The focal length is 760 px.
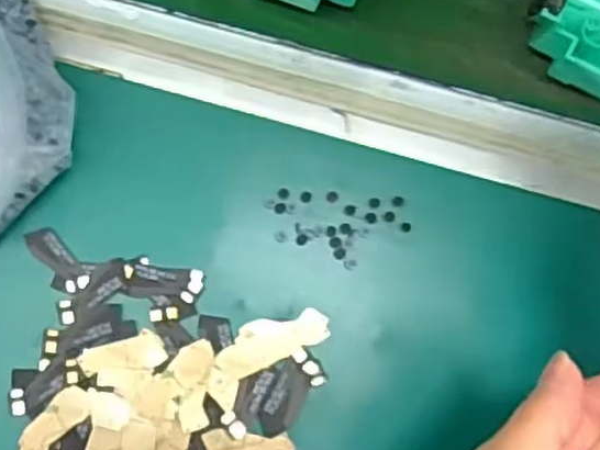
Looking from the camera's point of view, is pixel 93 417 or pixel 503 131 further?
pixel 503 131

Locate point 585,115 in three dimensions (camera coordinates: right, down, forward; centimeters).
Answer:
(13.1, -5.1, 37.7)

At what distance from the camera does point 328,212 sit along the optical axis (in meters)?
0.348

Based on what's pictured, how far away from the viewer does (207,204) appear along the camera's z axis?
34.4cm

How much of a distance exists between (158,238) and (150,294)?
2.6 centimetres

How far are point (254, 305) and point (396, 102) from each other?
11.5 cm

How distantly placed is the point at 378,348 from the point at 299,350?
3.5cm

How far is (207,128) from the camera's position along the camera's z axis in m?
0.348

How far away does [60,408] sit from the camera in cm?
31.9

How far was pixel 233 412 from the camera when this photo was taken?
1.075 feet

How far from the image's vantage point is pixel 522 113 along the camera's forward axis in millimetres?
368

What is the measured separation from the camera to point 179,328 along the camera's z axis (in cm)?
33.1

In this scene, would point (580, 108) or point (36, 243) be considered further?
point (580, 108)

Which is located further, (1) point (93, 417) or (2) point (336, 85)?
(2) point (336, 85)

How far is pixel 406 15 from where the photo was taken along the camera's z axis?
368mm

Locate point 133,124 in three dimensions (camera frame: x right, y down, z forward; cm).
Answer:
(-7.8, -4.7, 34.6)

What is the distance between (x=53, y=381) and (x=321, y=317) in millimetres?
120

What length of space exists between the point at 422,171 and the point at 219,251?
99 mm

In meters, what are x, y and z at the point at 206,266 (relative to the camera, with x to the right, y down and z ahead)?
(-0.042, 0.018, 0.338)

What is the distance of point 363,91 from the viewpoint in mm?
359

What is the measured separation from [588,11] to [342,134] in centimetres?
11.4
